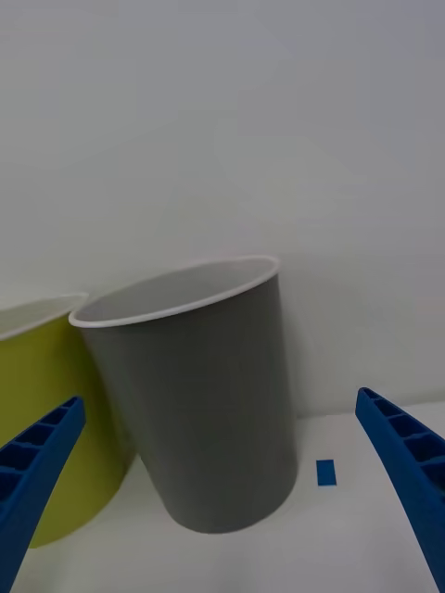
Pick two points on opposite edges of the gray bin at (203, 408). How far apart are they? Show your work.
True span ~ 28.4 cm
Edges: (167, 272), (247, 526)
Apparent span = sqrt((247 - 167)**2 + (526 - 272)**2) = 266 px
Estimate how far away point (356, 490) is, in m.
0.353
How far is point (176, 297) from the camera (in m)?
0.447
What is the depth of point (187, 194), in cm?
42.0
